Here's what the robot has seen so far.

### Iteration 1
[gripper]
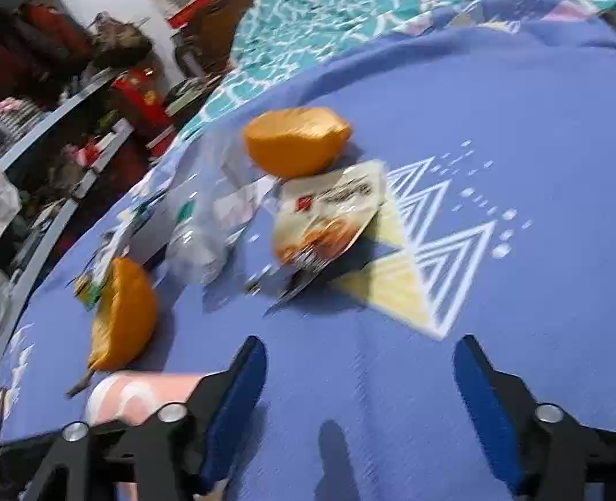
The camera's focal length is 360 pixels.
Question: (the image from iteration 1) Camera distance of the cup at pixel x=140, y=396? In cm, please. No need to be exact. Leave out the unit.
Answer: 16


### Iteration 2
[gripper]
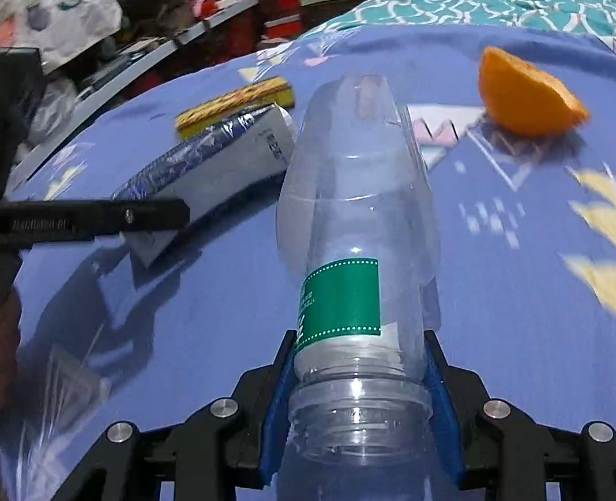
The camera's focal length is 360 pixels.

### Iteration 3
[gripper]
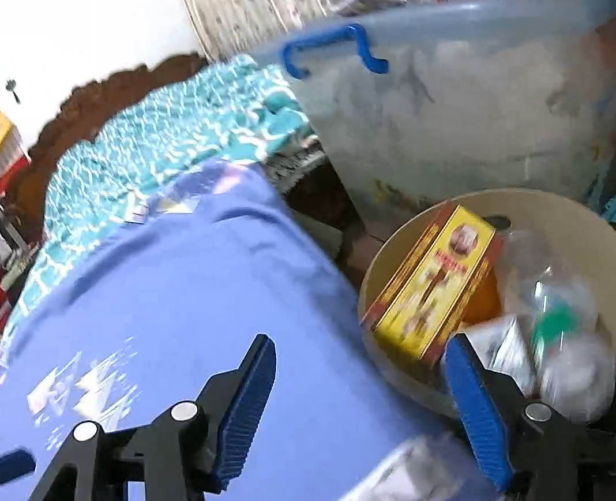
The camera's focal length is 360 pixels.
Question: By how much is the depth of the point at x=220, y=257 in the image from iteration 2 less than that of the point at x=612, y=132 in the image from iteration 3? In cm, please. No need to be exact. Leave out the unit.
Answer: 12

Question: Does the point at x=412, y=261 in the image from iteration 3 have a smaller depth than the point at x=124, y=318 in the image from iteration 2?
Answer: no

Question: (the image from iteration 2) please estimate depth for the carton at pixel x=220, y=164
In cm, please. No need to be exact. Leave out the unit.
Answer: 21

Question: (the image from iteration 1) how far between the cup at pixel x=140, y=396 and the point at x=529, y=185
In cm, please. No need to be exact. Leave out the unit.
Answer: 24

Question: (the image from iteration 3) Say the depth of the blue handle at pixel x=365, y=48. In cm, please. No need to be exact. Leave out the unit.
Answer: 27

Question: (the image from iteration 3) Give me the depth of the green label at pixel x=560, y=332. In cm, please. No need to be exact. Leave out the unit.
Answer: 16

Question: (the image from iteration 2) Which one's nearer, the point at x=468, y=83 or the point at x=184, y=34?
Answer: point at x=468, y=83

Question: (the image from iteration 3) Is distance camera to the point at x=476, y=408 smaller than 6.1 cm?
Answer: no

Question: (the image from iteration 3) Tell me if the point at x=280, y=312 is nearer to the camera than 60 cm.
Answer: yes

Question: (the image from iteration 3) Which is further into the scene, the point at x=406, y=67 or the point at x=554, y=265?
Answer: point at x=406, y=67

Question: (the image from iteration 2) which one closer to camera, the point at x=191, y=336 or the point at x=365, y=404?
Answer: point at x=365, y=404

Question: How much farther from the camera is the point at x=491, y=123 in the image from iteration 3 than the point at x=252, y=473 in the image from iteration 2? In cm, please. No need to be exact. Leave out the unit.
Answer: 21

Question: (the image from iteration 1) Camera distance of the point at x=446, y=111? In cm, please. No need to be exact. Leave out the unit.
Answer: 27

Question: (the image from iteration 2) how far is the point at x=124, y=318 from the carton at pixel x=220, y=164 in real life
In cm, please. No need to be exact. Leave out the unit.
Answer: 11

